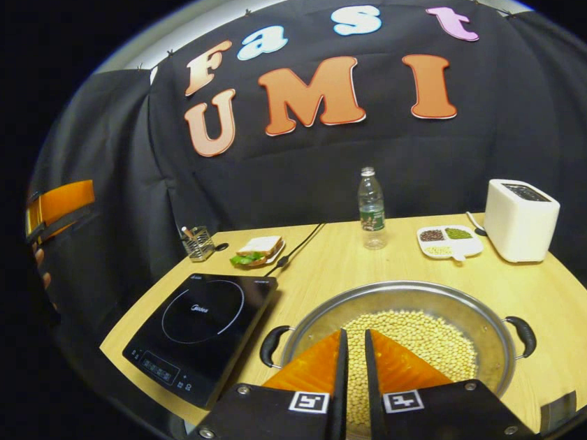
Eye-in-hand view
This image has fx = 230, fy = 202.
distance from camera to the black induction cooktop near (201,324) ... 31cm
deeper of the steel pot near (498,320) and the divided dish near (448,240) ... the divided dish
distance from camera to the white toaster near (520,219) ... 24cm
